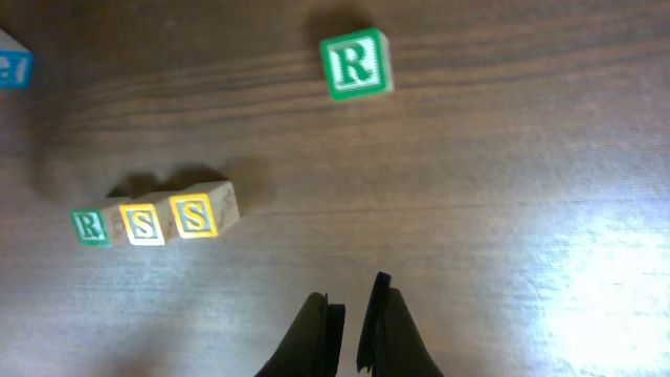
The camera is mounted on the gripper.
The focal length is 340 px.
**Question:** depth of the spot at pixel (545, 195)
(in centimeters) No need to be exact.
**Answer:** 20 cm

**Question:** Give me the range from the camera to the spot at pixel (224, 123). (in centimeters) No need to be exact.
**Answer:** 23 cm

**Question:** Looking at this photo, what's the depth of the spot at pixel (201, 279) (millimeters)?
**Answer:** 279 mm

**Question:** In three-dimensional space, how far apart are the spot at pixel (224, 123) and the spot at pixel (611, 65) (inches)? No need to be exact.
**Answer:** 9 in

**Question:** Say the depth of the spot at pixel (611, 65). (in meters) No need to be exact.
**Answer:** 0.17 m

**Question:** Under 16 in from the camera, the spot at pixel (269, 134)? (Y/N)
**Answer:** Y

